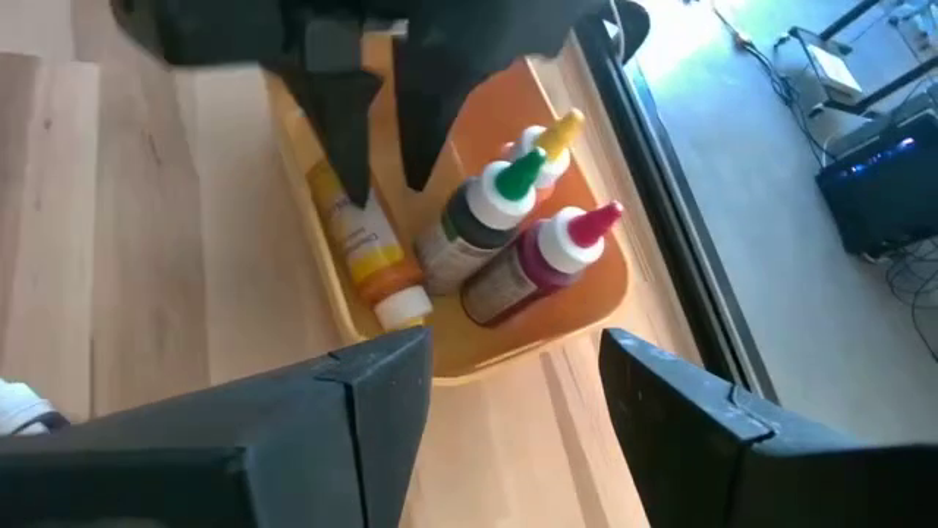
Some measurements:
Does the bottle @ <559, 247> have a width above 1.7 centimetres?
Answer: yep
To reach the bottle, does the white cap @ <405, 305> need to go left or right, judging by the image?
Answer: right
